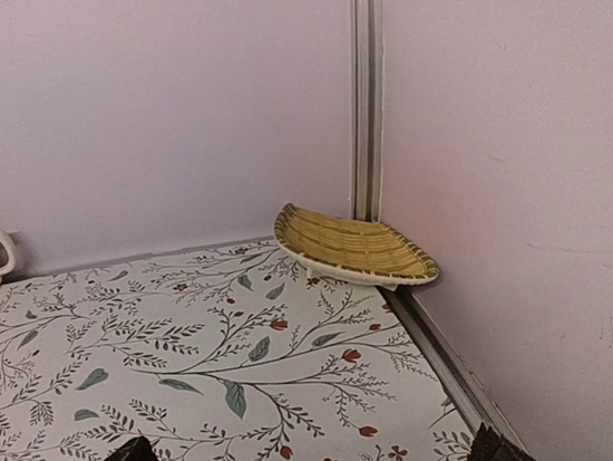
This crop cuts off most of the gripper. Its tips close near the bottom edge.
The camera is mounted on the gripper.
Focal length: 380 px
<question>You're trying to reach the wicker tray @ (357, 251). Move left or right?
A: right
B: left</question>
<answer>A</answer>
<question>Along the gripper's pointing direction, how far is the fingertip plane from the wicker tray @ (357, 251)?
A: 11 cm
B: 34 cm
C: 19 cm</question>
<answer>B</answer>
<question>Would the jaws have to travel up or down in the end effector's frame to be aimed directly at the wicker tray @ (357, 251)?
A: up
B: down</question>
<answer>B</answer>
